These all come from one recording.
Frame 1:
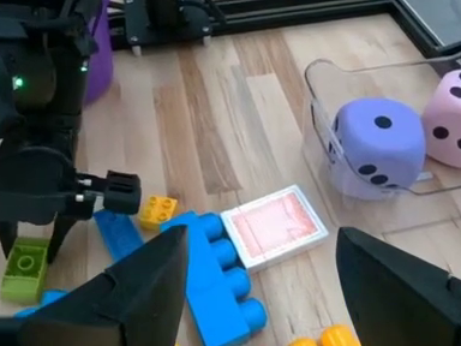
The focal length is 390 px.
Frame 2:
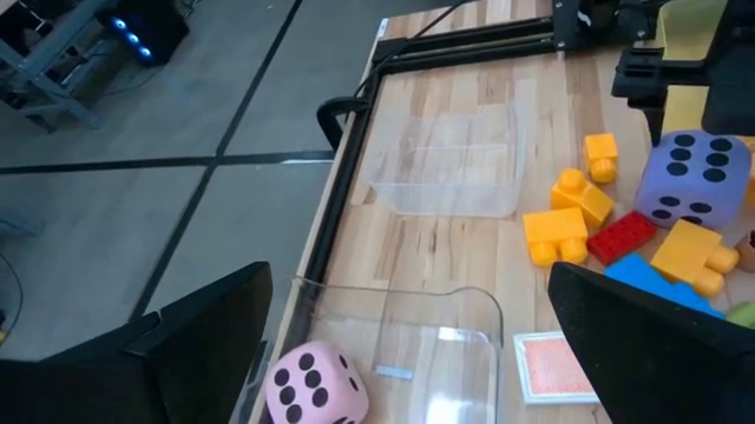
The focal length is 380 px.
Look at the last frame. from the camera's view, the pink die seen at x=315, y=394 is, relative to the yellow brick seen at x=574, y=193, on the left.
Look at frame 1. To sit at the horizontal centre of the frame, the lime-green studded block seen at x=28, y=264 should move right.
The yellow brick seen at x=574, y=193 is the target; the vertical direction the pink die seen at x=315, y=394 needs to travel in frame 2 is up.
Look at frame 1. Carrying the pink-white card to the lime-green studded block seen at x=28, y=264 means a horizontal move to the left in the frame.
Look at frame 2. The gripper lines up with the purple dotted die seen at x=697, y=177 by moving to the right.
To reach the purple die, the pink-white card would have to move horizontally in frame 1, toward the right.
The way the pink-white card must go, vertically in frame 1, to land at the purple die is up.
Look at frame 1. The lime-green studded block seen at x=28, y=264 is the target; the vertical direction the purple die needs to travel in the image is down.
